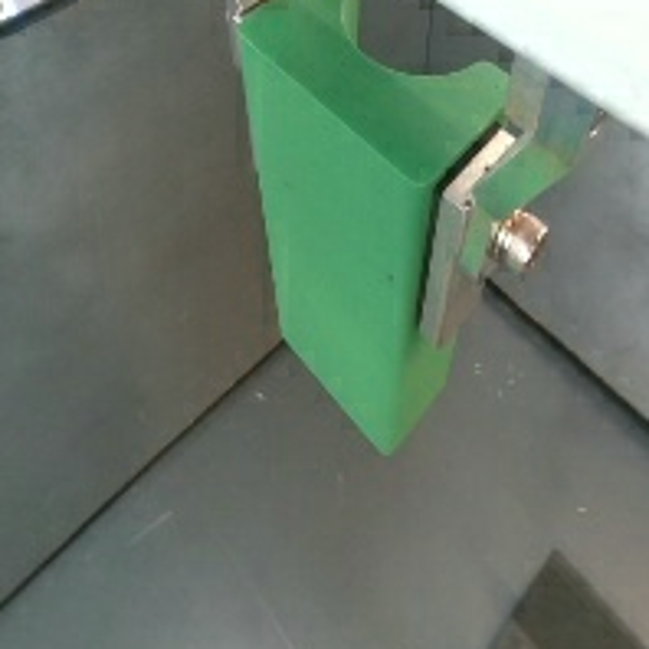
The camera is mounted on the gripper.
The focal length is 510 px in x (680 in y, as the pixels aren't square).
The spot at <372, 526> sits 0.33 m from the camera.
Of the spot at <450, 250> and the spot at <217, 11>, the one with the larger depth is the spot at <217, 11>.
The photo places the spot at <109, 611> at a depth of 0.30 m.
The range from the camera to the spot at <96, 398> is 0.32 m.
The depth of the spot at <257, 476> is 0.34 m.
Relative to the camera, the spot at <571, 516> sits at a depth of 0.33 m.
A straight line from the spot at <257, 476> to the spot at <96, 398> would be 0.11 m long.
